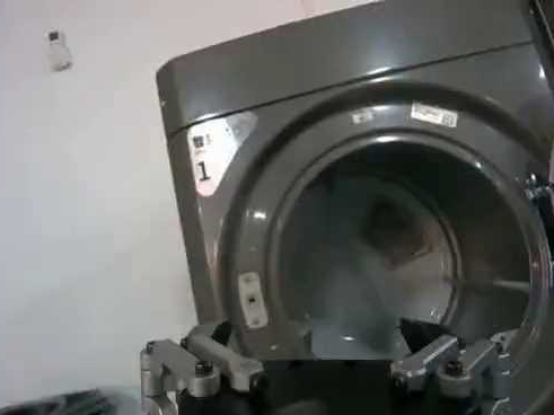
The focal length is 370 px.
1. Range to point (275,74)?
The camera is 21.0 cm from point (275,74).
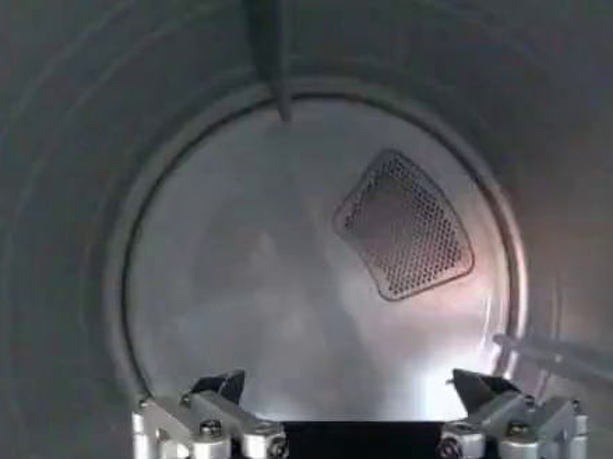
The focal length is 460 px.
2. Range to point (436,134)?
The camera is 68.7 cm from point (436,134).
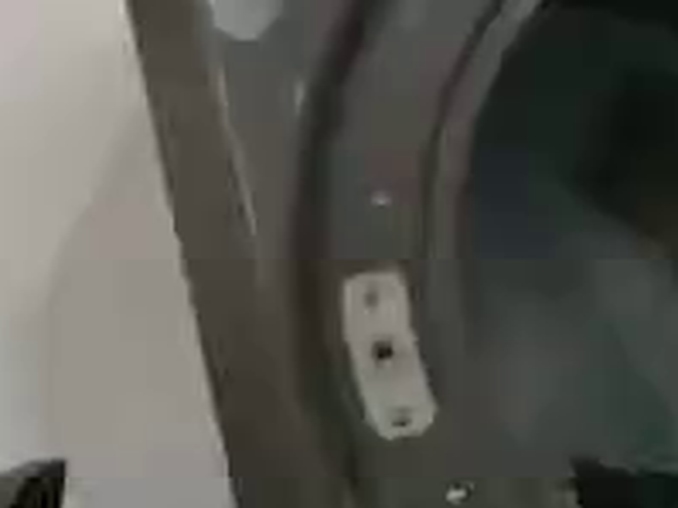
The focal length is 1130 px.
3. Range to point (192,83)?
The camera is 17.6 cm from point (192,83).
